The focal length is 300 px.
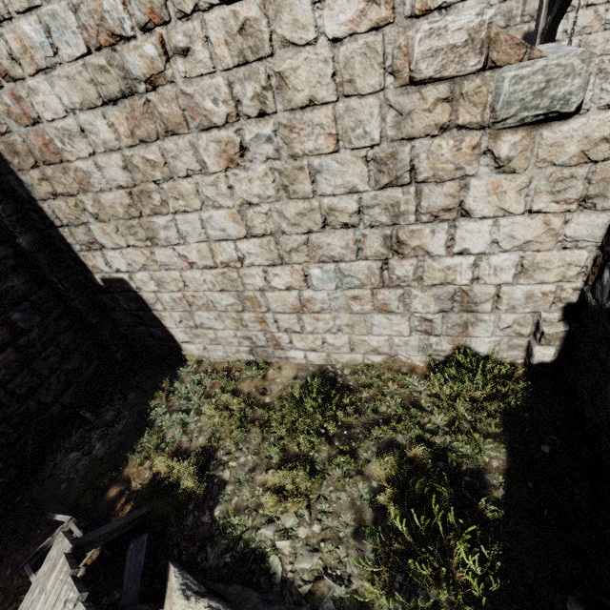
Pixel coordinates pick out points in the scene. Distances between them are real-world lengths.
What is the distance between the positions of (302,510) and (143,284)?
462 centimetres

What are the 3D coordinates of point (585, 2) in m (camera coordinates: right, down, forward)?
(5.24, -5.65, 5.70)

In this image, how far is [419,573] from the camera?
2.94 meters

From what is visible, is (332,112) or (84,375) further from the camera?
(84,375)

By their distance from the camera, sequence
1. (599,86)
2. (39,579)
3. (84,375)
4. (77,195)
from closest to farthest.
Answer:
(599,86), (39,579), (77,195), (84,375)

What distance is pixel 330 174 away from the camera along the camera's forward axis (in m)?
3.62

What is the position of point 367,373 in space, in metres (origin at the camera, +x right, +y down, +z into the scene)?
(1.09, 1.19, 5.31)

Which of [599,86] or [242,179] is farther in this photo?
[242,179]

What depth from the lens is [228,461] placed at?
4.78 meters

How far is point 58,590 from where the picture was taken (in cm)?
312

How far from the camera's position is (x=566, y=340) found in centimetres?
404

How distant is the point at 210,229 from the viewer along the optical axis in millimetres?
4516

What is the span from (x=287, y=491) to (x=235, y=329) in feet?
9.55

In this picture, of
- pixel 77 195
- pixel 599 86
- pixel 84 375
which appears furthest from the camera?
pixel 84 375

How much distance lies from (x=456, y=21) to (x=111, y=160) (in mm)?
4307

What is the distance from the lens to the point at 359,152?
3393 millimetres

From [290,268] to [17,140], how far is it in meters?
4.36

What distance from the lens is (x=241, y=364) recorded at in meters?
6.24

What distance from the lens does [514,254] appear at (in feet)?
12.1

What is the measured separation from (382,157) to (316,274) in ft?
5.89

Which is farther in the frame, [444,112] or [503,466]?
[503,466]

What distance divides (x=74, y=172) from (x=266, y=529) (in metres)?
5.64

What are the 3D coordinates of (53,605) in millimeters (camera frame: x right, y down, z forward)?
(-2515, 3012, 3055)
